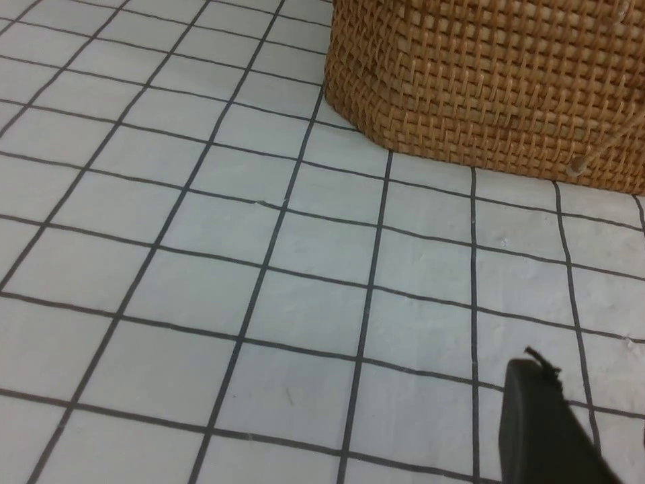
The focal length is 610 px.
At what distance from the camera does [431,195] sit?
0.321 metres

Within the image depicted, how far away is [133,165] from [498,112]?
189 mm

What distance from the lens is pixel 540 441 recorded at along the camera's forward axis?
0.269ft

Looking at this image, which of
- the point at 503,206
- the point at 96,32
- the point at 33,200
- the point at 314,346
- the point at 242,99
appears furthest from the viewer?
the point at 96,32

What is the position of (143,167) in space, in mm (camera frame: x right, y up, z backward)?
(-89, 37, -311)

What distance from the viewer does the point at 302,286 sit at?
0.876ft

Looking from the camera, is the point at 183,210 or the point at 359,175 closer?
the point at 183,210

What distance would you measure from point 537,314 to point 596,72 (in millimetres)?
125

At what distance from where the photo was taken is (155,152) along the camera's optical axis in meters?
0.320

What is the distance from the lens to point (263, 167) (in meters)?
0.321

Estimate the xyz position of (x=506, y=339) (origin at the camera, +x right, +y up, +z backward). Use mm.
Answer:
(80, -42, -258)

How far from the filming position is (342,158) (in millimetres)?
334

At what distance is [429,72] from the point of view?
0.306 metres

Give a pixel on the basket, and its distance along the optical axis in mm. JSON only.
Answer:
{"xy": [535, 81], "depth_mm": 302}

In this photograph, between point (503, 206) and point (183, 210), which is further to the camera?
point (503, 206)

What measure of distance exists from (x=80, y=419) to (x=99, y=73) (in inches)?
8.69

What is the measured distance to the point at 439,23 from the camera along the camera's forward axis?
289mm

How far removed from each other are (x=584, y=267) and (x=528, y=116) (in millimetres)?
85
